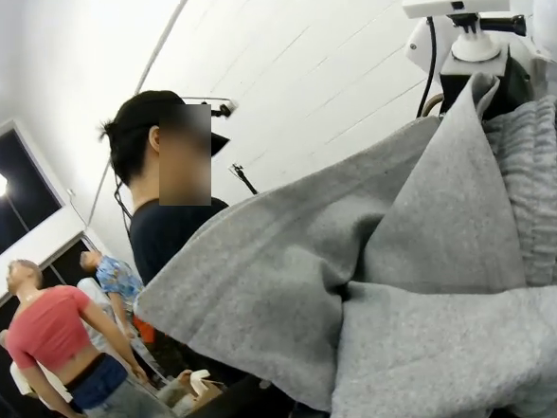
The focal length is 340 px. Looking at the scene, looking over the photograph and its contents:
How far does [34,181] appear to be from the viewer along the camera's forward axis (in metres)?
4.409

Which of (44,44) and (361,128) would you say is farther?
(44,44)

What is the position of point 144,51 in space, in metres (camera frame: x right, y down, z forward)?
(-1.018, -1.198, 2.290)

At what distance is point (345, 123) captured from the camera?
185.8 centimetres

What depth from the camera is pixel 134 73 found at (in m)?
2.489

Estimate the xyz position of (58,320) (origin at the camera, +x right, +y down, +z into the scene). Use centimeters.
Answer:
(-105.6, 52.2, 134.4)

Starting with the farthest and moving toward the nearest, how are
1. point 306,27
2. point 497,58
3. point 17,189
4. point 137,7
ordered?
point 17,189
point 137,7
point 306,27
point 497,58

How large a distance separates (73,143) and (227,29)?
2989 millimetres

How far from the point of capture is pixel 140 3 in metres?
2.028

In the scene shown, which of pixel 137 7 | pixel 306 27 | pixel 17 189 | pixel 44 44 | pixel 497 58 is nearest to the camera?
pixel 497 58

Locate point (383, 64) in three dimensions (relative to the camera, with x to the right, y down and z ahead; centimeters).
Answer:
(51.9, -72.4, 156.3)

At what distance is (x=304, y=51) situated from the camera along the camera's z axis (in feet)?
5.731

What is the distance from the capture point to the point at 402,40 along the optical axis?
144.2 centimetres

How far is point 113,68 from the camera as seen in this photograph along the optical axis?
2.582 m

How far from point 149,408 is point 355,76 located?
6.687 ft

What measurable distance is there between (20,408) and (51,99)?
14.884ft

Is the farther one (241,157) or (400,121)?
(241,157)

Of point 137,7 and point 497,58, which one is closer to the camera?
point 497,58

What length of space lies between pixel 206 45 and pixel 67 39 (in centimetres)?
188.3

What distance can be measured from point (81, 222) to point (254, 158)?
374.0cm

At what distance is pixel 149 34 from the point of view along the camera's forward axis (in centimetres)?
216.9

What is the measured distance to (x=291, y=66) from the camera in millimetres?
1839

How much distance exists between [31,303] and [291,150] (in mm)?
1745
